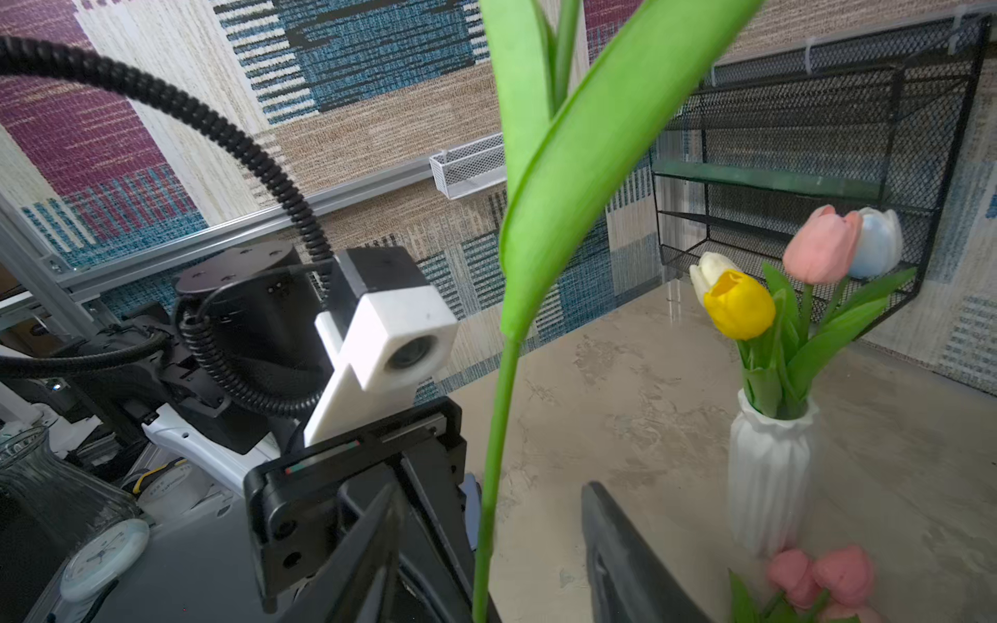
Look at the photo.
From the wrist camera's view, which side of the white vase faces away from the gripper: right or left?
Right.
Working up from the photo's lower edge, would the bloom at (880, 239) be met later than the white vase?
Yes.
